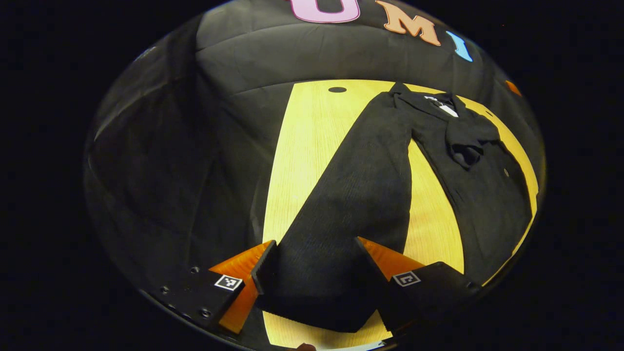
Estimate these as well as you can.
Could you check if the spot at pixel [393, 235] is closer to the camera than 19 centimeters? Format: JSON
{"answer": true}
